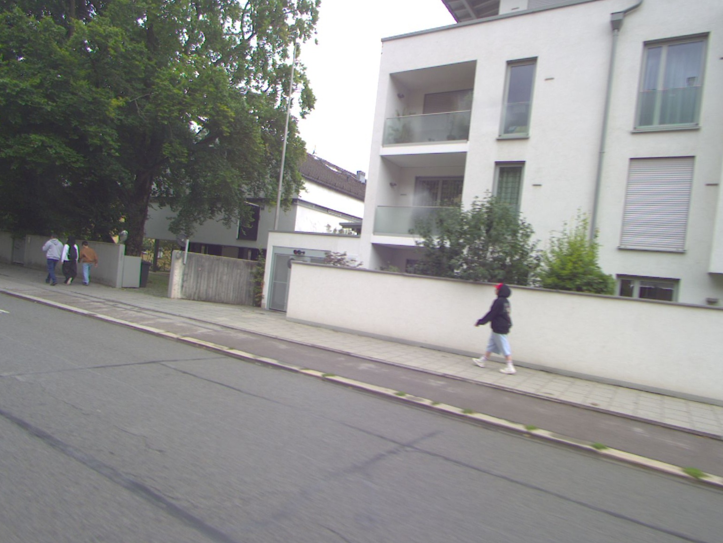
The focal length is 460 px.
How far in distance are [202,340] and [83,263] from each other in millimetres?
10693

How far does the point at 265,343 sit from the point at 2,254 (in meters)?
21.0

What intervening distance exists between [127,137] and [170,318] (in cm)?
1194

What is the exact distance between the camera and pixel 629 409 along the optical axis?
22.1 feet

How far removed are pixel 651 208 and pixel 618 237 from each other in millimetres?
994

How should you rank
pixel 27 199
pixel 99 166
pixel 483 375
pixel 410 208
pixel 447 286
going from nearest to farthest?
pixel 483 375 < pixel 447 286 < pixel 410 208 < pixel 99 166 < pixel 27 199

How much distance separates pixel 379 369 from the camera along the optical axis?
819 cm

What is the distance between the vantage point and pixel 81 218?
19.4 meters

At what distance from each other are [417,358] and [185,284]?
33.3ft

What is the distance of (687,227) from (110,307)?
1477 cm

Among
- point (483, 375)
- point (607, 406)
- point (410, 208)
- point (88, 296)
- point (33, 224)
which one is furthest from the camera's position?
point (33, 224)

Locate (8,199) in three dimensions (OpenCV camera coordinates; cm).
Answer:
(-1535, -297, 2104)

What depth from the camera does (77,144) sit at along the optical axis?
723 inches

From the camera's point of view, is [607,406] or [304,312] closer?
[607,406]

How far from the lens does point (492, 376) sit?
8211mm

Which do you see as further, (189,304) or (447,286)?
(189,304)

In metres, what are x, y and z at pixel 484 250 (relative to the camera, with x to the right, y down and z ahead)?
(3.20, -0.51, 11.96)

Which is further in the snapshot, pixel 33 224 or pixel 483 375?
pixel 33 224

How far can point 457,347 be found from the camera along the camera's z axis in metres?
10.3

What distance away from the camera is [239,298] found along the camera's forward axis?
60.0 ft

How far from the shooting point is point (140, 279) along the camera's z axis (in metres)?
18.6

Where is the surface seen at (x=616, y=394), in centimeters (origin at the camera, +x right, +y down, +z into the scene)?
(438, 203, 772)

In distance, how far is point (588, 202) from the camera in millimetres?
12142
